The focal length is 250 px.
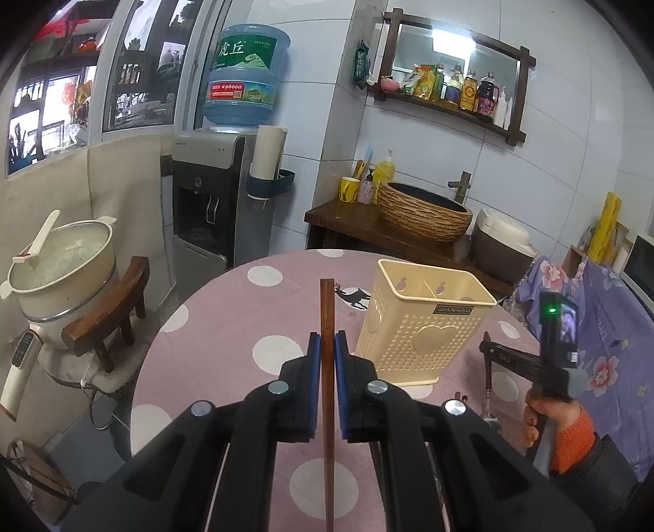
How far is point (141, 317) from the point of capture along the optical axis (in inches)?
16.94

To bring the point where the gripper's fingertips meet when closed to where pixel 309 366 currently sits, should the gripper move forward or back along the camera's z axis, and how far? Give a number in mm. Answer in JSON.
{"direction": "back", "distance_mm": 45}

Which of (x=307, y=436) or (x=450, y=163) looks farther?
(x=450, y=163)

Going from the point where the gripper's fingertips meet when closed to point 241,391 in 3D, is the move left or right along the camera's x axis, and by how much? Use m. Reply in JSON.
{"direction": "left", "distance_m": 0.102}

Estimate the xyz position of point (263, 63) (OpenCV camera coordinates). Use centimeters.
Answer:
(-20.2, -66.4, 55.8)

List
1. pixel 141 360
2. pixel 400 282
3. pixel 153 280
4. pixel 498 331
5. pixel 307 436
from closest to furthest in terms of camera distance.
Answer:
pixel 307 436 < pixel 400 282 < pixel 141 360 < pixel 498 331 < pixel 153 280

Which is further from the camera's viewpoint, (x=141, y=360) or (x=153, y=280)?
(x=153, y=280)

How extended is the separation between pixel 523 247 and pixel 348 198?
0.748 meters

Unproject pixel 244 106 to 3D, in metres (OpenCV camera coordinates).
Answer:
(-0.262, -0.532, 0.628)

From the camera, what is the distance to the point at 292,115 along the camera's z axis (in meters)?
0.783

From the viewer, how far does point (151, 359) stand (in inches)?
10.15

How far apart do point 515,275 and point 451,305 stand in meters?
0.659

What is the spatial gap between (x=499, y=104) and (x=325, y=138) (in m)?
0.802

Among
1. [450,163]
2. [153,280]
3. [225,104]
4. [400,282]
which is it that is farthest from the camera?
[450,163]

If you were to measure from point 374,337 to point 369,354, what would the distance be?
0.087 ft

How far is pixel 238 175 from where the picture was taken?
0.687 m

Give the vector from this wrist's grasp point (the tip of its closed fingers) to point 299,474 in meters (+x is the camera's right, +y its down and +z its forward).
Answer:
(-0.028, 0.163, 0.059)

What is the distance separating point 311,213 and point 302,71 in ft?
1.810

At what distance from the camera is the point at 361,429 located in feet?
0.197

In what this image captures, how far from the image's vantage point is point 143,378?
0.230m

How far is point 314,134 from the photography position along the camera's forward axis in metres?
0.793

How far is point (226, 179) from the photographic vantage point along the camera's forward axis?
674 mm

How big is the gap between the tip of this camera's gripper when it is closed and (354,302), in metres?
0.335

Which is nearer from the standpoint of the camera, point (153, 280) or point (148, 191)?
point (148, 191)

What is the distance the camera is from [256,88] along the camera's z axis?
605mm

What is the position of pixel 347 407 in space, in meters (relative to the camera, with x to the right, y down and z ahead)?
(0.006, 0.039, 0.067)

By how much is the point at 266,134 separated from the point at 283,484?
0.770 metres
